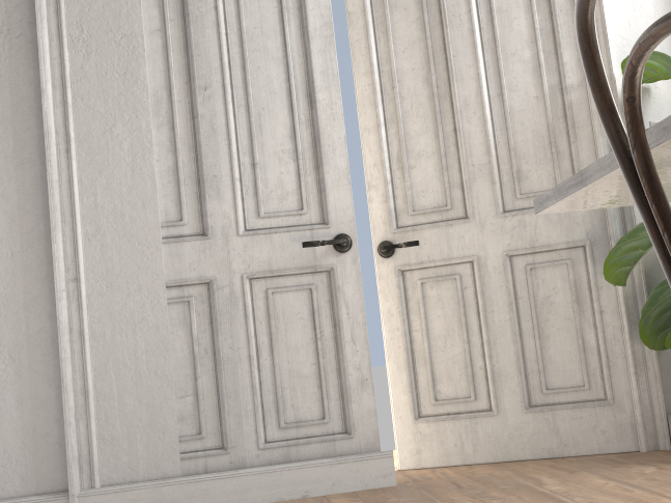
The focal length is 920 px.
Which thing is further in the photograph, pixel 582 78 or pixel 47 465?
pixel 582 78

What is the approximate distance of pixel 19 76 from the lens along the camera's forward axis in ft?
12.3

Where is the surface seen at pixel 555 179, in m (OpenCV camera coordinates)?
(0.96, -0.31, 3.98)

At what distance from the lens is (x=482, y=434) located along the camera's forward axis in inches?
157

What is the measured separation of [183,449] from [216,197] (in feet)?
3.31

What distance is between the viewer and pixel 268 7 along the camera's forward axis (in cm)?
391

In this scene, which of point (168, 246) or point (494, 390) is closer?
point (168, 246)

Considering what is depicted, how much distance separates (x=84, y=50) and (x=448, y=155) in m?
1.62

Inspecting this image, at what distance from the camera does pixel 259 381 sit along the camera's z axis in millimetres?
3708

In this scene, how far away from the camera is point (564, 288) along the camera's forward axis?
393 centimetres

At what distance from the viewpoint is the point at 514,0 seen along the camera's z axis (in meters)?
4.10

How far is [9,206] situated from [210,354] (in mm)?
976

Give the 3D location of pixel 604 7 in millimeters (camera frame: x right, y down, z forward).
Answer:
(1166, -1058, 3935)

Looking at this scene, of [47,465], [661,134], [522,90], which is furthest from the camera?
[522,90]

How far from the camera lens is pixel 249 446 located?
3.65 m

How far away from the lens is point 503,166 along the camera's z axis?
406 centimetres

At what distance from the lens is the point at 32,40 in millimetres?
3766

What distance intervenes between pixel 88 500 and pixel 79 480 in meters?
0.08

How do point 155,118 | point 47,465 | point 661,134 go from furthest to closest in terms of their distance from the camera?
point 155,118 → point 47,465 → point 661,134

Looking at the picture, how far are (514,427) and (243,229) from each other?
144cm

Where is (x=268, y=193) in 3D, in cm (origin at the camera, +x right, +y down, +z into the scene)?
(-28, -24, 381)

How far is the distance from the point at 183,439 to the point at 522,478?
4.33 feet

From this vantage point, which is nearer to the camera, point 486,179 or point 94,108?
point 94,108
